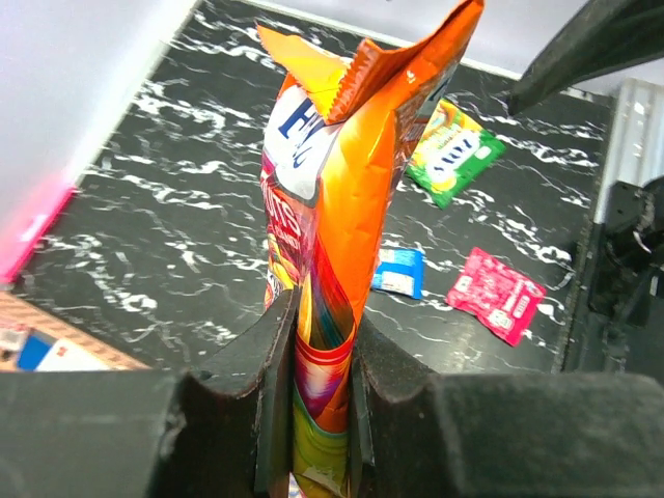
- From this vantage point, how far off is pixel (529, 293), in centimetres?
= 52.3
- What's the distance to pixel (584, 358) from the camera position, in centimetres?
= 49.9
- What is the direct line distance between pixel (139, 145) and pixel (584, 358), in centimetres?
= 68.2
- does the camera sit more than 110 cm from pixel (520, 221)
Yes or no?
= No
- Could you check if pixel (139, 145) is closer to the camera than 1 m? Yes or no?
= Yes
